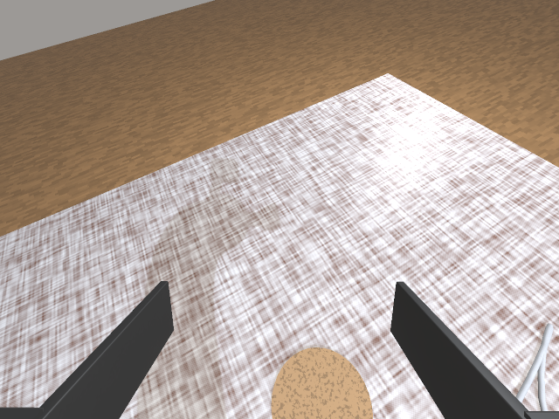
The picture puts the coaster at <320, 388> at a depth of 250 millimeters.
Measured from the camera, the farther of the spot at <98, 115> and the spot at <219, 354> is the spot at <98, 115>.
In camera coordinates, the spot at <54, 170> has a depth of 1652 millimeters.
